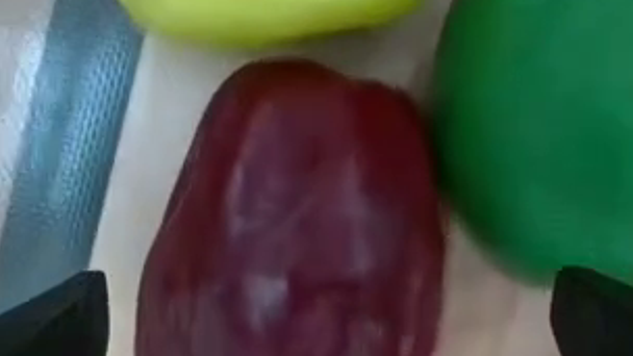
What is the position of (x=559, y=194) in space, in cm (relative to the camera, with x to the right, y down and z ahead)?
(4.9, 0.3, 14.0)

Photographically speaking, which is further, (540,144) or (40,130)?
(40,130)

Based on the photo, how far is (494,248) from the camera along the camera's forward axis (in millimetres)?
155

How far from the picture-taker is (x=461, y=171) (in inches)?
5.95

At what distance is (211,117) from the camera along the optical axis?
0.141 meters

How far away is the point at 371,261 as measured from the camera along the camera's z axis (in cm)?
13.0

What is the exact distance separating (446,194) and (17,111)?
0.111m

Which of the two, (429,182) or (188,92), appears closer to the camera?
(429,182)

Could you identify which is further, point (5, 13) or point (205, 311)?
point (5, 13)

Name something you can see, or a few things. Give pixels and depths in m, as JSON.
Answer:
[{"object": "maroon pepper", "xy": [294, 255], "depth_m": 0.126}]

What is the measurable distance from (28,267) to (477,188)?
0.117 meters

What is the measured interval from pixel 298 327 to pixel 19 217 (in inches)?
3.57

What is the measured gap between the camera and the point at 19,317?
84mm

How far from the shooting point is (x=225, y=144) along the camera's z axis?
0.131 metres

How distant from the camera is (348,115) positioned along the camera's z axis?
13.3 cm

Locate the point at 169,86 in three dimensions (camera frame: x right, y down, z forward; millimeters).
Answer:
(-39, -24, 174)

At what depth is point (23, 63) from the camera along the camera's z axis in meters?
0.170

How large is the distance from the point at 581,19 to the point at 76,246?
132mm
